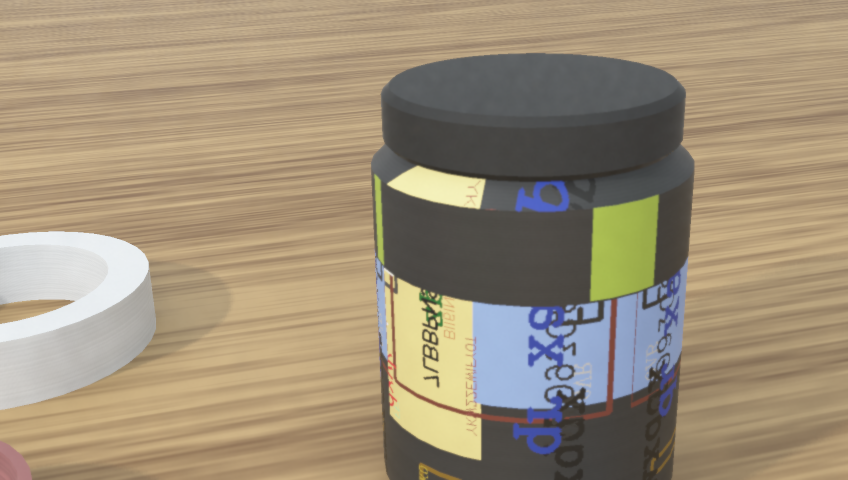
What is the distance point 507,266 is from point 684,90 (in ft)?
0.21

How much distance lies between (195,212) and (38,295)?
0.11 meters

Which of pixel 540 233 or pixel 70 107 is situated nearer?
pixel 540 233

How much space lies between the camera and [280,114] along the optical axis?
700 millimetres

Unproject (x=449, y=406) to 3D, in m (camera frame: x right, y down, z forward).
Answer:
(0.006, 0.041, 0.251)

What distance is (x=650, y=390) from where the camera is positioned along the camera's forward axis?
0.25m

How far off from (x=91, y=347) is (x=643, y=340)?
0.20 m

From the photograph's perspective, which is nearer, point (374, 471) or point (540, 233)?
point (540, 233)

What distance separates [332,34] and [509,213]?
791 mm

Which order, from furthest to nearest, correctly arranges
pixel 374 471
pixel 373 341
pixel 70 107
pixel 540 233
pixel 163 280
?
1. pixel 70 107
2. pixel 163 280
3. pixel 373 341
4. pixel 374 471
5. pixel 540 233

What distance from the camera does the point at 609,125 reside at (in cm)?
22.5

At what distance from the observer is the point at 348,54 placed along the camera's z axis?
89.2 cm

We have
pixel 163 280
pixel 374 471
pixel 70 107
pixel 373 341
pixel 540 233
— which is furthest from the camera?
pixel 70 107

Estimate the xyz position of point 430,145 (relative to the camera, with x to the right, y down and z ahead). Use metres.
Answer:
(0.001, -0.021, 0.234)

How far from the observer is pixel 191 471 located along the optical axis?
302 millimetres

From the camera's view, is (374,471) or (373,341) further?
(373,341)

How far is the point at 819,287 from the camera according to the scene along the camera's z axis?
412 mm

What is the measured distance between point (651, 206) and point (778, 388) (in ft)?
0.44

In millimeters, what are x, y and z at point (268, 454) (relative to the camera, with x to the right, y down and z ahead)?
(-47, 64, 310)

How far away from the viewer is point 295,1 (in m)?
1.20

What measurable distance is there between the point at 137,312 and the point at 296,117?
33.9cm

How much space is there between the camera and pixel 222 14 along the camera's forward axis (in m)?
1.12

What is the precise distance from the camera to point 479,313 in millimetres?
238
